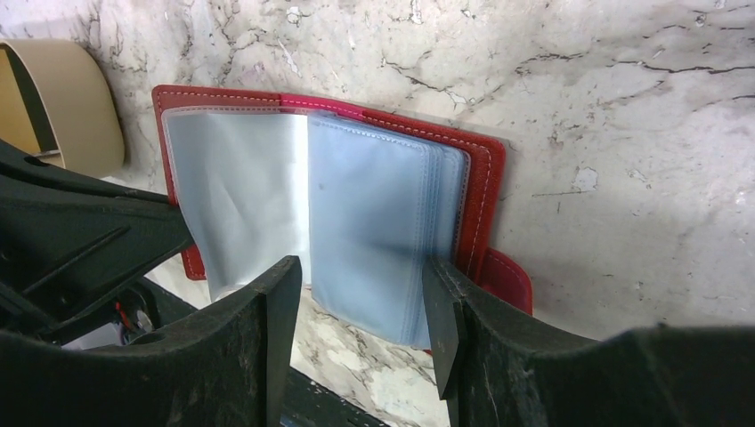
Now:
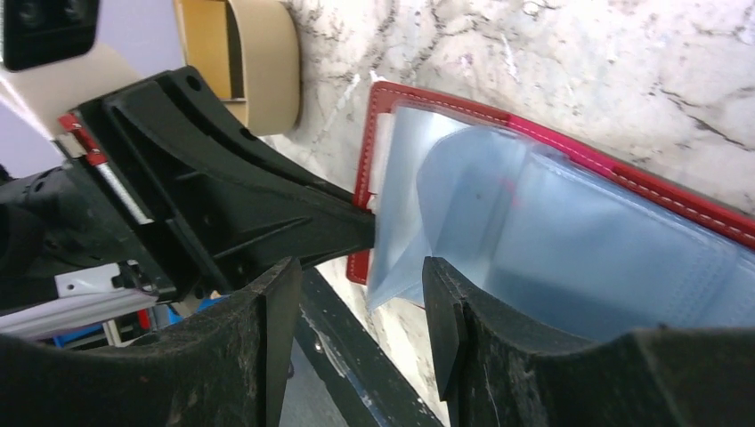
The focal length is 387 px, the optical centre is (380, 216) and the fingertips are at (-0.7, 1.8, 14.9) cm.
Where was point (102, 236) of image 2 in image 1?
out of view
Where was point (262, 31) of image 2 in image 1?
[56, 70]
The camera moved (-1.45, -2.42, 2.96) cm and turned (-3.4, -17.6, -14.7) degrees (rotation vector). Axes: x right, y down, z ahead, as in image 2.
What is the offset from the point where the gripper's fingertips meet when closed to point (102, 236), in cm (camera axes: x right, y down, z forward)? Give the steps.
Same point in image 1: out of view, so can't triangulate
Depth by eye ≈ 17.6 cm
Right of the camera ≈ -12.8 cm
Down from the camera ≈ 0.9 cm
Offset = (right, down, depth) - fingertips = (-12.8, 0.9, 17.6) - (-0.7, 1.8, 14.9) = (-12.1, -0.9, 2.7) cm
If I closed now, would that point be between the fingertips? no
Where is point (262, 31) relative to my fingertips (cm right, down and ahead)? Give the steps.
Same point in image 1: (56, 70)
Lens distortion: small, but the parallax is too slight for a reliable depth
Depth by eye ≈ 25.9 cm
Right of the camera = (x - centre x) * depth / focal length = (262 - 380) * 25.9 / 387 = -7.9 cm
Down from the camera = (y - centre y) * depth / focal length = (31 - 216) * 25.9 / 387 = -12.4 cm
Offset = (right, down, depth) - fingertips = (-7.9, -12.4, 25.9) - (-0.7, 1.8, 14.9) = (-7.2, -14.2, 11.0) cm
If I closed now, would that point be between the fingertips? no
